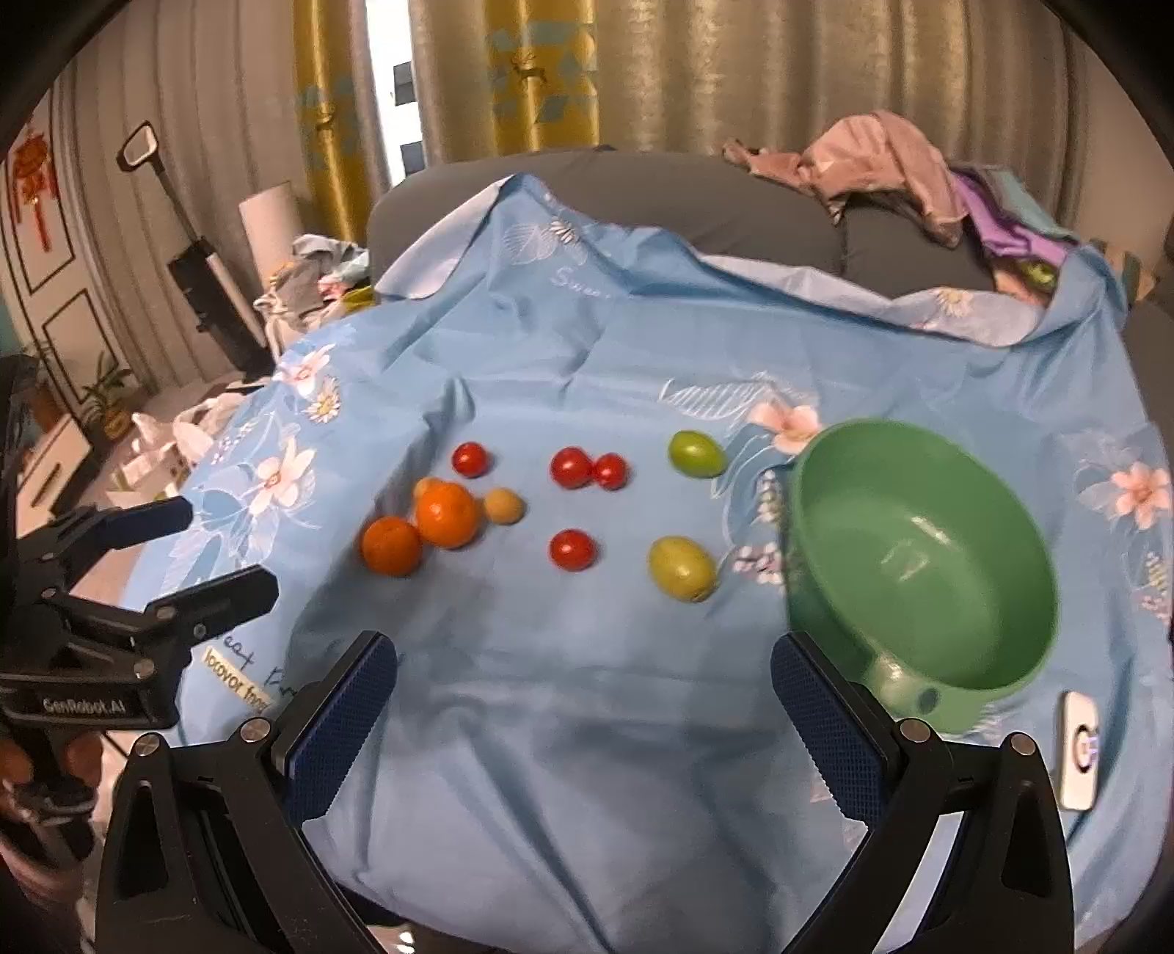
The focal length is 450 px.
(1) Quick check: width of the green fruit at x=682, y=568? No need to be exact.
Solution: Looks like 5cm.
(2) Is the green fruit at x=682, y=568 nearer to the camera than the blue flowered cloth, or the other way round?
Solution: The blue flowered cloth, by the look of it.
